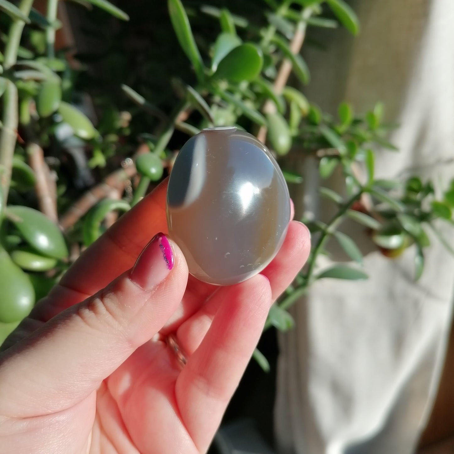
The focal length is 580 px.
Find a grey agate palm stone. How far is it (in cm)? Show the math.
Location: (227, 206)
Edge pixels: (221, 128), (231, 283)
Apparent span = √((231 − 221)² + (283 − 128)²) = 155 px
True span ≈ 4.6 cm
Depth = focal length × true span ÷ apparent span = 580 × 4.6 ÷ 155 = 17.2 cm
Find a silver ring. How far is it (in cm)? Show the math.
Location: (176, 349)
Edge pixels: (168, 335), (184, 365)
Apparent span = √((184 − 168)² + (365 − 335)²) = 34 px
True span ≈ 1.3 cm
Depth = focal length × true span ÷ apparent span = 580 × 1.3 ÷ 34 = 22.2 cm
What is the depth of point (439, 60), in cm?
24.7
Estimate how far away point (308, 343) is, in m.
0.291
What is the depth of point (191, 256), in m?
0.173
